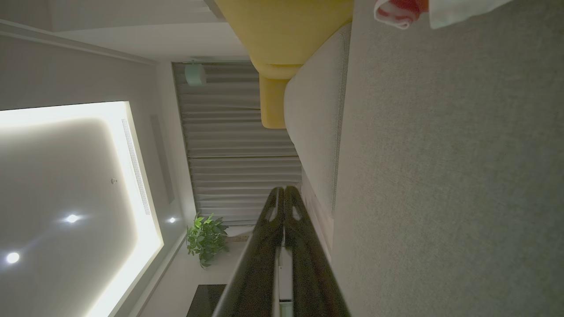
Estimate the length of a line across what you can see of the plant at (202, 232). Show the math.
Real span: about 67.2 cm
Edges: (194, 221), (219, 253)
Span in pixels = sqrt((219 - 194)^2 + (253 - 221)^2) = 41 px
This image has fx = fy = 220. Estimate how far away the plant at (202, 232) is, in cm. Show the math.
Depth = focal length * real span / span in pixels = 220 * 67.2 / 41 = 360.6 cm
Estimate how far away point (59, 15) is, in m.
1.50
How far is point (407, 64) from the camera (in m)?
0.19
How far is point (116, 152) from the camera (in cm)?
275.5
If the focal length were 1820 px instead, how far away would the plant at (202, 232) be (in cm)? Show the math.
Depth = focal length * real span / span in pixels = 1820 * 67.2 / 41 = 2983.0 cm
